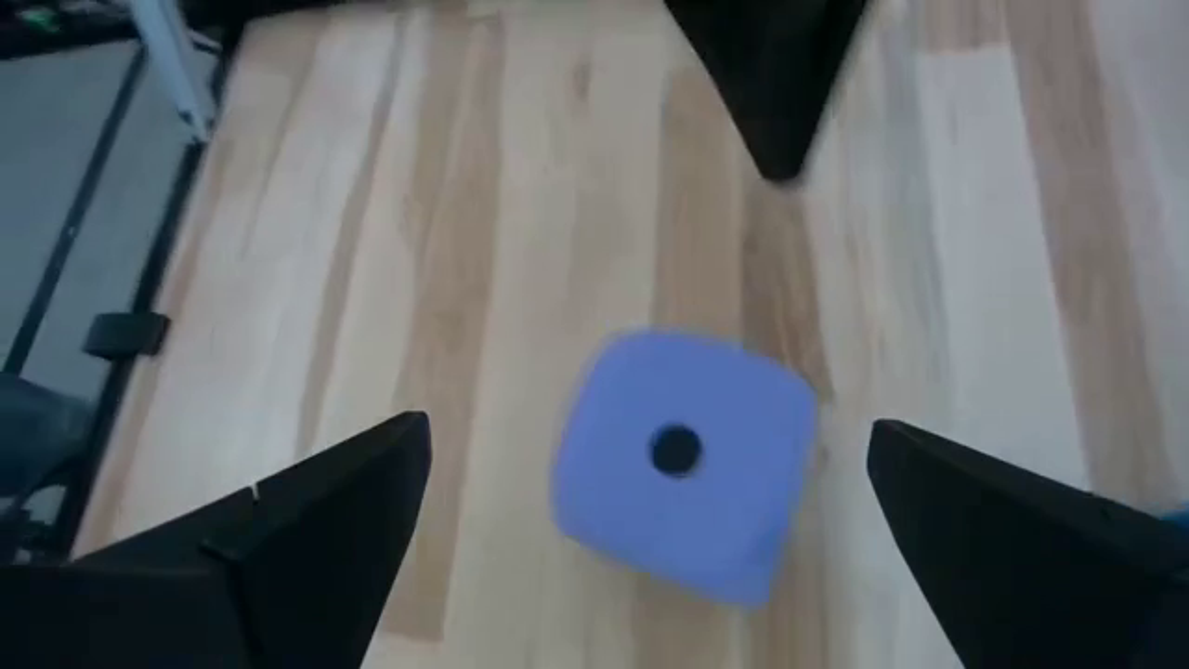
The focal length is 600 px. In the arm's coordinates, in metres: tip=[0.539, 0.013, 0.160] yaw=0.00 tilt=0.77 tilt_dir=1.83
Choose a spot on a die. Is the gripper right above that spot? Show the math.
Die: at (686, 461)
Spot straight below the gripper: (694, 498)
Error right in the image ≈ -0.002 m
Error up in the image ≈ 0.011 m
Image right, in the arm's axes = (cos(yaw), sin(yaw)) = (cos(0.00), sin(0.00)) = (1.000, 0.000)
Image up, in the arm's axes = (-sin(yaw), cos(yaw)) = (0.000, 1.000)
Move = error right * image right + error up * image up = -0.002 * (1.000, 0.000) + 0.011 * (0.000, 1.000) = (-0.002, 0.011) m
New position = tip + move = (0.539, 0.013) + (-0.002, 0.011) = (0.537, 0.024) m
Distance to move = sqrt((-0.002)^2 + 0.011^2) = 0.011 m
Lined up (within 0.02 m)? 0.011 < 0.02, so yes
